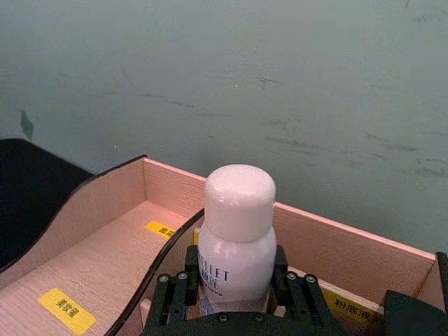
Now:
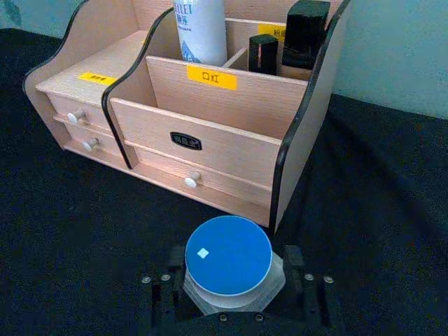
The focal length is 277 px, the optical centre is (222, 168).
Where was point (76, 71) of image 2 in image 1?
[42, 280]
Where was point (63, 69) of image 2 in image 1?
[25, 273]
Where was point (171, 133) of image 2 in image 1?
out of view
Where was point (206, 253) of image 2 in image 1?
out of view
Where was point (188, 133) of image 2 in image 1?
out of view
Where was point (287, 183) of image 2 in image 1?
out of view
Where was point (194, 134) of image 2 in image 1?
out of view
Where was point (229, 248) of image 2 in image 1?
out of view
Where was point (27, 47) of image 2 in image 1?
[24, 168]
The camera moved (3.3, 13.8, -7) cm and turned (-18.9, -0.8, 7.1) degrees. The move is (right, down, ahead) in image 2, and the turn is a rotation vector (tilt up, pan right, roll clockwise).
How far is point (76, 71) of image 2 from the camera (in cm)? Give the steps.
Match in image 1: (42, 280)
Lens distortion: small
Without the rotation = (42, 280) rotated by (18.9, 0.8, -7.1) degrees = (70, 202)
Disparity in y = 202 - 71 = 131 px
Pixels from centre = 202 - 168 = 34 px
Depth = (focal length · move down - pixels from centre · move ahead) / disparity = (277 · 13.8 - 34 · (-7)) / 131 = (3822.6 - (-238)) / 131 = 4060.6 / 131 = 31.0 cm
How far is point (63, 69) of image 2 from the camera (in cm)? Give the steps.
Match in image 1: (25, 273)
Lens distortion: small
Without the rotation = (25, 273) rotated by (18.9, 0.8, -7.1) degrees = (53, 198)
Disparity in y = 198 - 69 = 129 px
Pixels from centre = 198 - 168 = 30 px
Depth = (focal length · move down - pixels from centre · move ahead) / disparity = (277 · 13.8 - 30 · (-7)) / 129 = (3822.6 - (-210)) / 129 = 4032.6 / 129 = 31.3 cm
